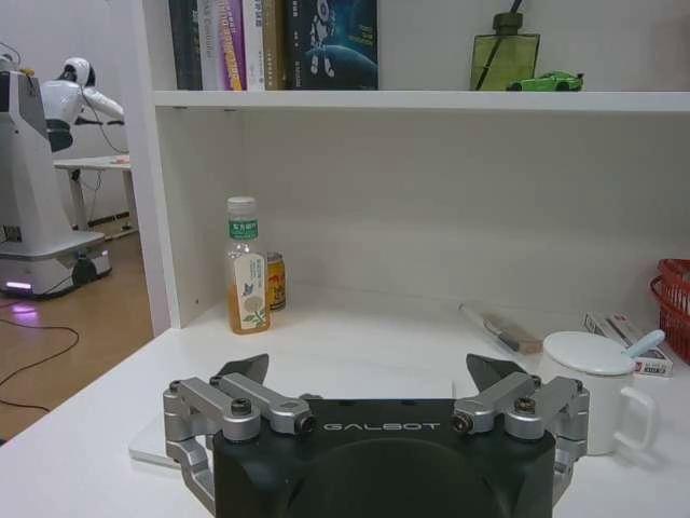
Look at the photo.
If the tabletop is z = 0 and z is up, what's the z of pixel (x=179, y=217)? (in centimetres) 16.7 centimeters
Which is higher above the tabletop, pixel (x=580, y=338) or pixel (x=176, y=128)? pixel (x=176, y=128)
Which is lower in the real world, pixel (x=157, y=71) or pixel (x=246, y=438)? pixel (x=246, y=438)
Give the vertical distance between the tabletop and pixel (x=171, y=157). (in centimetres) 25.3 centimeters
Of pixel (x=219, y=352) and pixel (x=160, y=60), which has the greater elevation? pixel (x=160, y=60)
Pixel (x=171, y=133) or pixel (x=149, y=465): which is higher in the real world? pixel (x=171, y=133)
